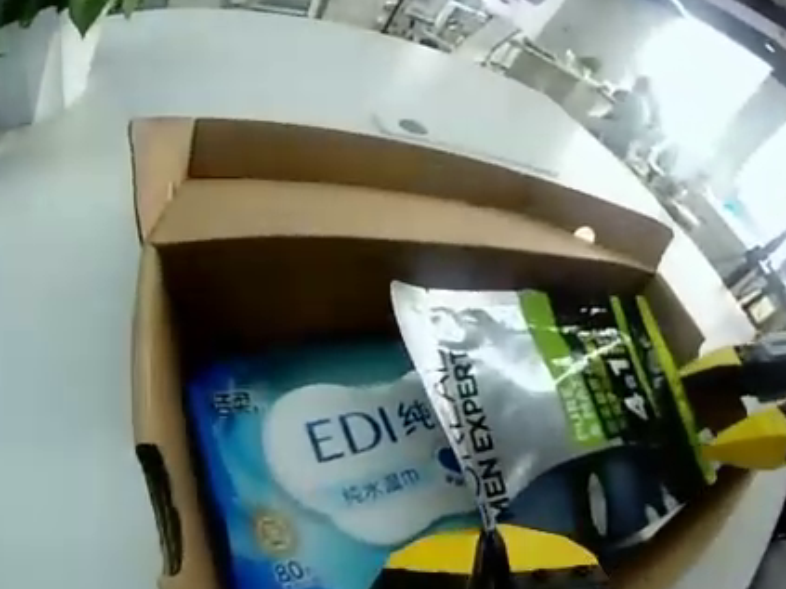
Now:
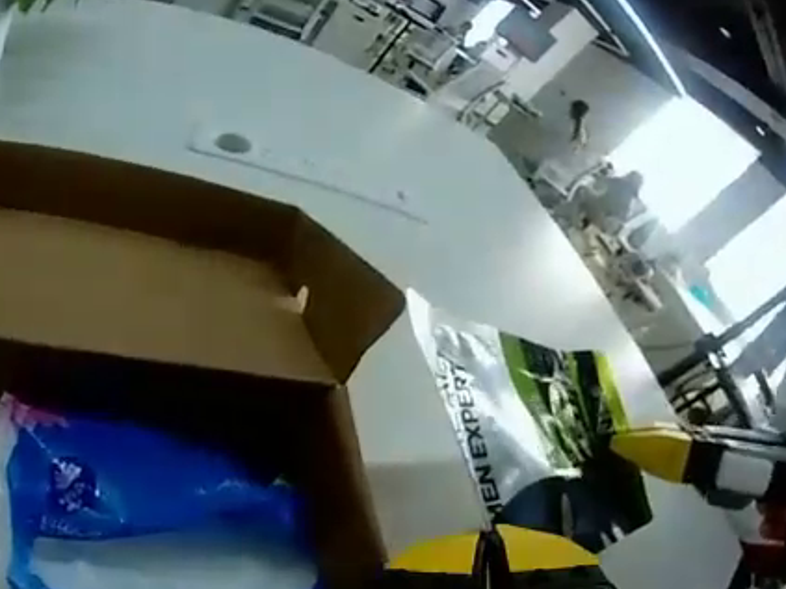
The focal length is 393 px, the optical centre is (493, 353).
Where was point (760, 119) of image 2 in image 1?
[768, 36]
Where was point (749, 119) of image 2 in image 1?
[757, 37]
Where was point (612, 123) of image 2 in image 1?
[619, 51]
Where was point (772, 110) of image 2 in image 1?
[778, 27]
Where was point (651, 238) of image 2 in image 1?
[679, 160]
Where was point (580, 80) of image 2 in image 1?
[582, 15]
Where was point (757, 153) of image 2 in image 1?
[769, 68]
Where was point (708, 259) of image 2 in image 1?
[736, 174]
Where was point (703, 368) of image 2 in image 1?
[754, 276]
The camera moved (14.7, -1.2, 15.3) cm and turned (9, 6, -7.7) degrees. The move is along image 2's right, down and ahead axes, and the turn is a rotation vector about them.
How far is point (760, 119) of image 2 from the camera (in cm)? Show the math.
In image 1: (768, 36)
Lens distortion: too large to triangulate
Depth by eye ≈ 315.1 cm
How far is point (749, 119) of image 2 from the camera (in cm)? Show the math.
In image 1: (757, 37)
Lens distortion: too large to triangulate
Depth by eye ≈ 337.9 cm
